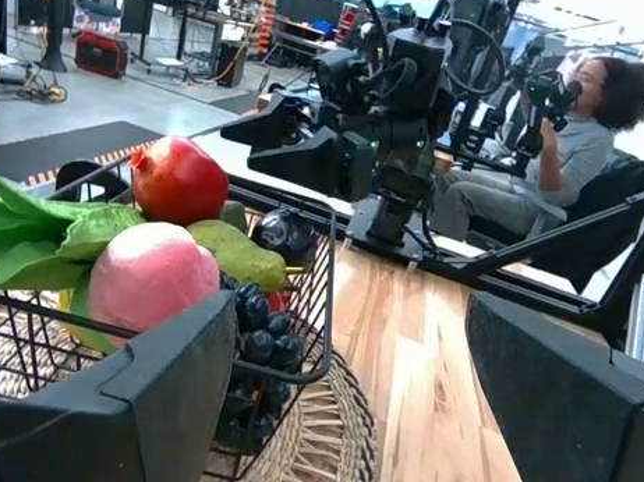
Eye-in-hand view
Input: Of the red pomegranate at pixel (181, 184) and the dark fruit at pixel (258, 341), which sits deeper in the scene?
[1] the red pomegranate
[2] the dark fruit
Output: [1]
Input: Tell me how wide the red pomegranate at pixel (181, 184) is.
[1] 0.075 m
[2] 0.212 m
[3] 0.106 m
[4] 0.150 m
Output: [1]
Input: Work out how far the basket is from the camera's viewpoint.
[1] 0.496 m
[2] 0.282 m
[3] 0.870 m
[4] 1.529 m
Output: [2]
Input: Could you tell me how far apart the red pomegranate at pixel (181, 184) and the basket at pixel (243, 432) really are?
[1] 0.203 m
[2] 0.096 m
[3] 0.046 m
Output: [1]
